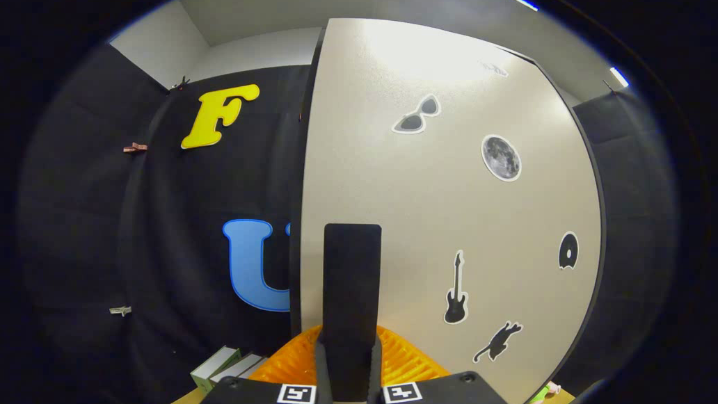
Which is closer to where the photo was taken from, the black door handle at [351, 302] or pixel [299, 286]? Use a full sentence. Of the black door handle at [351, 302] and pixel [299, 286], nearest the camera position is the black door handle at [351, 302].
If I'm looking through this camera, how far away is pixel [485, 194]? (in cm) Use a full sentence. Seen from the camera, pixel [485, 194] lies at a depth of 16.1 cm.
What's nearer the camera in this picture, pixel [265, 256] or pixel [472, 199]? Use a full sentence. In the comparison between pixel [265, 256] and pixel [472, 199], the closer to the camera is pixel [472, 199].
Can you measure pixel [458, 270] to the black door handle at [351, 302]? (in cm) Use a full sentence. From pixel [458, 270] to the black door handle at [351, 302] it is 9.3 cm.
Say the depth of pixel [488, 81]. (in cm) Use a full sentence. Measured from the camera, pixel [488, 81] is 18.7 cm away.
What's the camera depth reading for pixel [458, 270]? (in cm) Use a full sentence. Pixel [458, 270] is at a depth of 15.0 cm.
